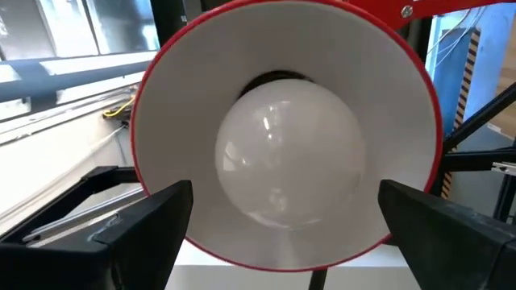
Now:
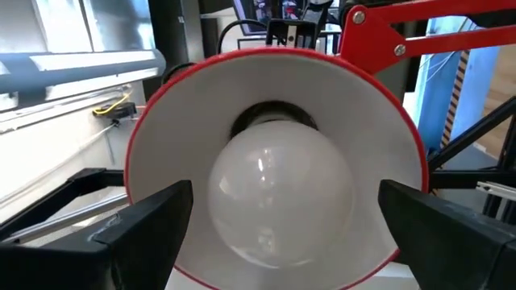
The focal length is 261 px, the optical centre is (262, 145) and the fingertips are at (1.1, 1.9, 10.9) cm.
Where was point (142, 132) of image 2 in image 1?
[143, 105]
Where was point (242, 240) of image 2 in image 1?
[254, 202]
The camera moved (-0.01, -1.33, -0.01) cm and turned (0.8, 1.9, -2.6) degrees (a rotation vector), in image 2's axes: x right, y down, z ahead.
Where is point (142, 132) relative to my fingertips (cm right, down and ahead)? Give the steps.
Match in image 1: (143, 105)
Lens distortion: small
Without the rotation = (143, 105) rotated by (-0.8, -1.9, 2.6) degrees = (135, 102)
Shift in y = 102 - 132 = -30 px
Pixels from centre = 102 - 145 = -43 px
Depth = (focal length · move down - pixels from centre · move ahead) / shift = (261 · (-1.33) - (-43) · (-0.01)) / (-30) = (-347.13 - 0.43) / (-30) = -347.56 / (-30) = 11.6 cm
Right of the camera = (x - centre x) · depth / focal length = (142 - 262) · 11.6 / 261 = -5.3 cm
Down from the camera = (y - centre y) · depth / focal length = (132 - 145) · 11.6 / 261 = -0.6 cm
Offset = (right, down, depth) - fingertips = (-5.3, -0.6, 11.6) - (1.1, 1.9, 10.9) = (-6.4, -2.5, 0.7) cm
If I closed now, would that point be between the fingertips? no
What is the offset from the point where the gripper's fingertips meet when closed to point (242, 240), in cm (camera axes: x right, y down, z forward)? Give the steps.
Match in image 1: (254, 202)
Lens distortion: small
Without the rotation = (254, 202) rotated by (-0.8, -1.9, 2.6) degrees = (243, 205)
Shift in y = 205 - 240 = -35 px
Pixels from centre = 205 - 145 = 60 px
Depth = (focal length · move down - pixels from centre · move ahead) / shift = (261 · (-1.33) - 60 · (-0.01)) / (-35) = (-347.13 - (-0.6)) / (-35) = -346.53 / (-35) = 9.9 cm
Right of the camera = (x - centre x) · depth / focal length = (242 - 262) · 9.9 / 261 = -0.8 cm
Down from the camera = (y - centre y) · depth / focal length = (240 - 145) · 9.9 / 261 = 3.6 cm
Offset = (right, down, depth) - fingertips = (-0.8, 3.6, 9.9) - (1.1, 1.9, 10.9) = (-1.9, 1.7, -1.0) cm
If I closed now, would that point be between the fingertips? maybe
